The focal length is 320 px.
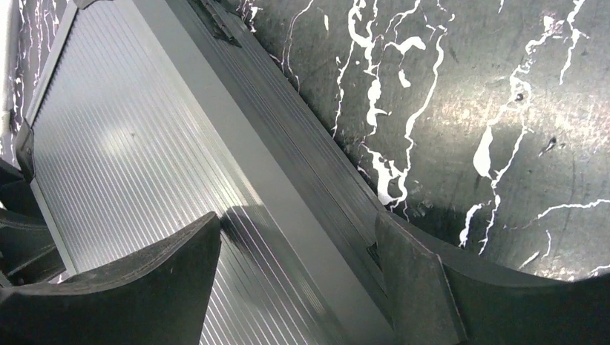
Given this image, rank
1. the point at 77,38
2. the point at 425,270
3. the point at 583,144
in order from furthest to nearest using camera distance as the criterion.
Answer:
the point at 77,38 > the point at 583,144 > the point at 425,270

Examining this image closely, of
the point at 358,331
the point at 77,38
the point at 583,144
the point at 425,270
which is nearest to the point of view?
the point at 425,270

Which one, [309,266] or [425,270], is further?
[309,266]

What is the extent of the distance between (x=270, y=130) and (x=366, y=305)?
87 mm

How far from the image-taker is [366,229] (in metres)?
0.157

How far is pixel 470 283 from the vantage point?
0.067m

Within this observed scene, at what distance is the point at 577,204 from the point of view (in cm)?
15.9

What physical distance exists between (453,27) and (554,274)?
0.473ft

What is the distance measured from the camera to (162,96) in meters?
0.167

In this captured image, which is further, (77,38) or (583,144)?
(77,38)

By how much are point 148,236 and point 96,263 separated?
66mm

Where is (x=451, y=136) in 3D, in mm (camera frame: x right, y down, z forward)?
(85, -21, 187)

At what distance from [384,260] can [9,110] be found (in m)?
0.668

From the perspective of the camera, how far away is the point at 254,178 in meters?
0.139

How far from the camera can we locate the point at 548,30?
160 millimetres

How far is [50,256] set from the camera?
0.267m

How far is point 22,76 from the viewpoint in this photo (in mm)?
493

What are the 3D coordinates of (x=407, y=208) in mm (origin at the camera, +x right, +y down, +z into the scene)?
(65, 23, 204)

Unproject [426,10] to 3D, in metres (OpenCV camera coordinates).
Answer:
(0.071, -0.095, 0.188)

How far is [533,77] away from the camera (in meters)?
0.165

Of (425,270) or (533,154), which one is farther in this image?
(533,154)

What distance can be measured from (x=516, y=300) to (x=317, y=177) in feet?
0.357

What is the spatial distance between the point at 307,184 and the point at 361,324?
6.1cm
